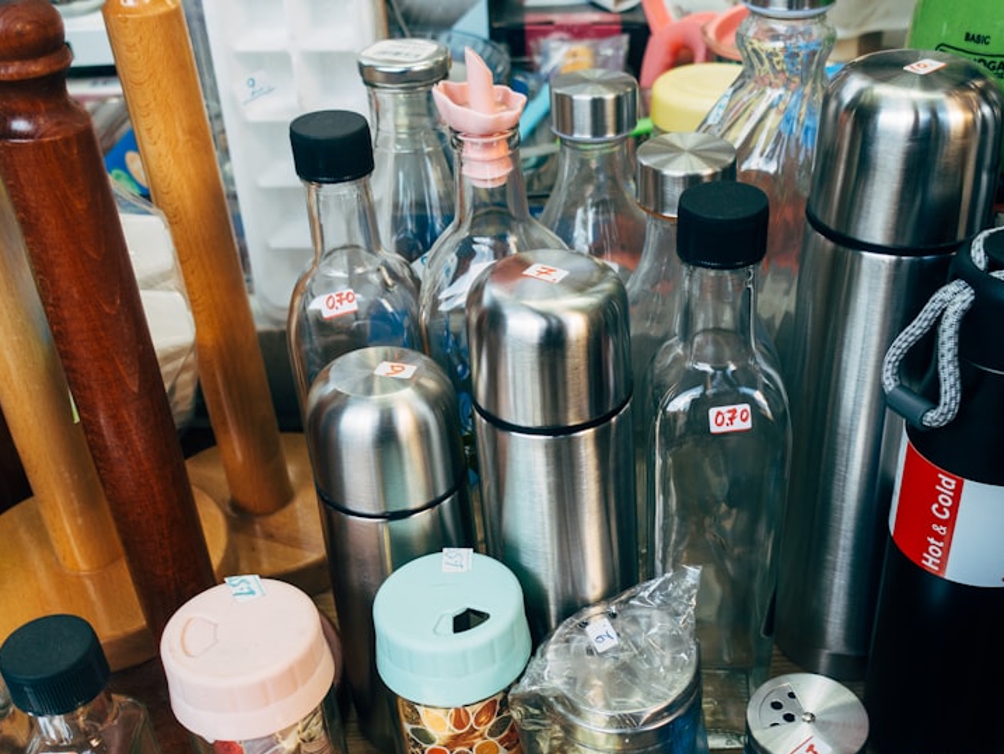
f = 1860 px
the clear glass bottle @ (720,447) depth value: 81.5 centimeters
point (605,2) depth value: 108.6 centimeters
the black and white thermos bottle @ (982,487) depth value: 71.1 centimeters
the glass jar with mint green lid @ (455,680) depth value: 73.7 centimeters
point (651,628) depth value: 77.8 centimeters
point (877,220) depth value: 74.9 centimeters
